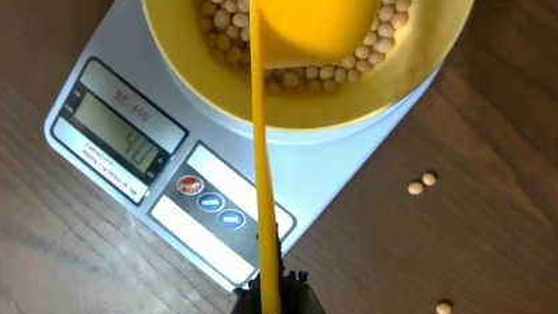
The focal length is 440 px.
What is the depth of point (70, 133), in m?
0.25
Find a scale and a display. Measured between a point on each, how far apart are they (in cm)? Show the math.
Scale: pixel (160, 149), depth ≈ 23.9 cm
Display: pixel (120, 135), depth ≈ 24.2 cm
Offset in the image plane ≈ 2.4 cm
Depth offset = 24.2 − 23.9 = 0.3 cm
Total distance = √(offset in the image plane² + depth offset²) = √(2.4² + 0.3²) = 2.4 cm
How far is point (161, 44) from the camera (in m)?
0.17
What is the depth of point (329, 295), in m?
0.26
